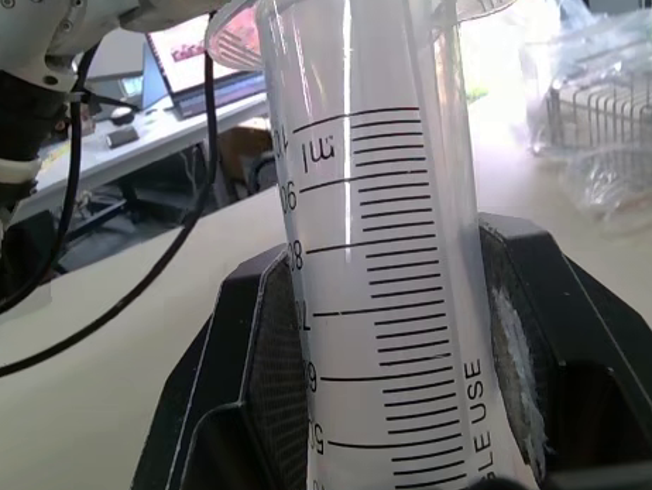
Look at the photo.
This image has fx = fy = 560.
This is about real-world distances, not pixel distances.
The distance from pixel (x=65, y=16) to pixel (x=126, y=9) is 2.6 centimeters.
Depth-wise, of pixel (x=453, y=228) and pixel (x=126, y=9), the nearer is pixel (x=453, y=228).
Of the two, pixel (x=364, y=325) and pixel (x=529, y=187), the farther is pixel (x=529, y=187).
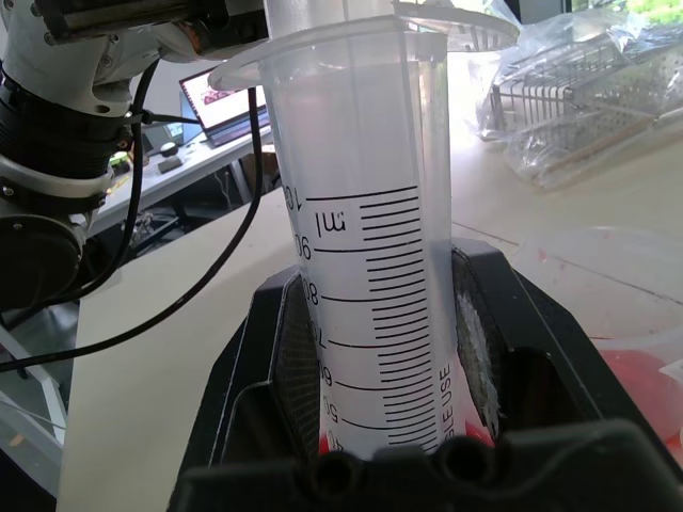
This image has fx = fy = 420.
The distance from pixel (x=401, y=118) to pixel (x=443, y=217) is 2.0 centimeters.
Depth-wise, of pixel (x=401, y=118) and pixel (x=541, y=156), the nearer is pixel (x=401, y=118).
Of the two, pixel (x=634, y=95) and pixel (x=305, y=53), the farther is pixel (x=634, y=95).
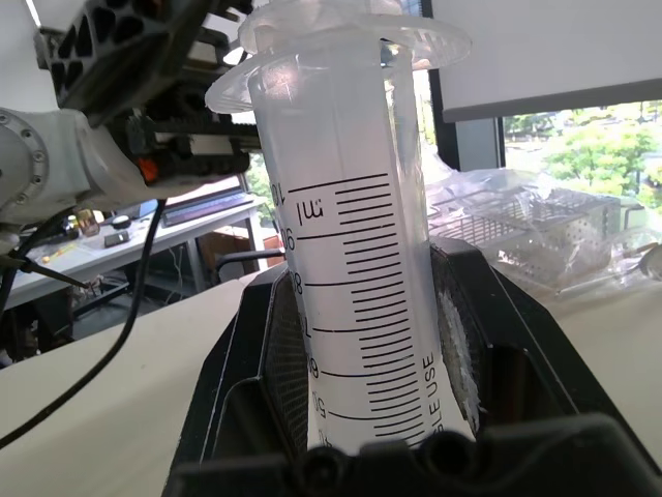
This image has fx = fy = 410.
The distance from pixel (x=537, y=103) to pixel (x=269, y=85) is 58.8 centimeters.
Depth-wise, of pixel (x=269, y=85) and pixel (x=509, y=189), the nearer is pixel (x=269, y=85).
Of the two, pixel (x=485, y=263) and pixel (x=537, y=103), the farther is pixel (x=537, y=103).
